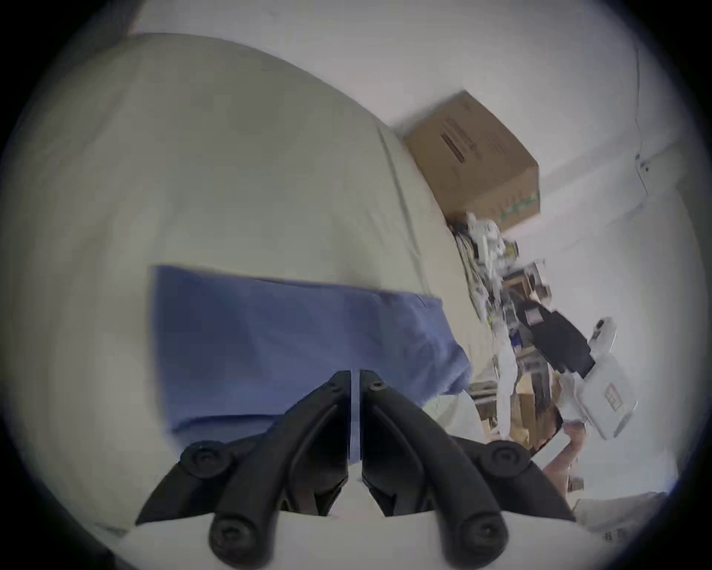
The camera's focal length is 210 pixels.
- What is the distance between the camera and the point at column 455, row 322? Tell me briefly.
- 0.48 meters, roughly.
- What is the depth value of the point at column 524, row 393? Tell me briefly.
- Around 1.04 meters.
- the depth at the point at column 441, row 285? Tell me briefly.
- Close to 0.49 meters.
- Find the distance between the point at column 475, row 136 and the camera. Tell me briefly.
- It's roughly 0.72 meters from the lens.
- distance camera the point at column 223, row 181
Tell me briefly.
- About 0.19 meters.
